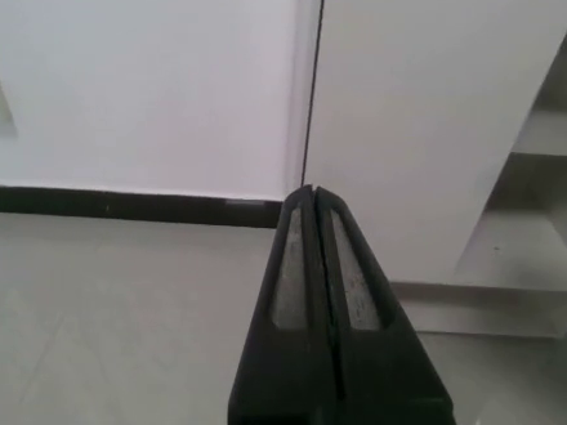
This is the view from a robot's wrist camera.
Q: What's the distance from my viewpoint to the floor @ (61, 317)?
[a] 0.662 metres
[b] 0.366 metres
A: [a] 0.662 metres
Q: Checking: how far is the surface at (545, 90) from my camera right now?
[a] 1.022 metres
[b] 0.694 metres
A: [b] 0.694 metres
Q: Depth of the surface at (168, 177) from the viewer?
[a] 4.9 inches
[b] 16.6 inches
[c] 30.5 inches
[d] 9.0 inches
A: [c] 30.5 inches
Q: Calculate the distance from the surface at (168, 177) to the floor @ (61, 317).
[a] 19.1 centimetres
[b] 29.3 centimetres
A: [b] 29.3 centimetres
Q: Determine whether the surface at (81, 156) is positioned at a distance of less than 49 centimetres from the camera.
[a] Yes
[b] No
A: [b] No
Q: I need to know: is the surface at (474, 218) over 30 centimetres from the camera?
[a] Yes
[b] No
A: [a] Yes
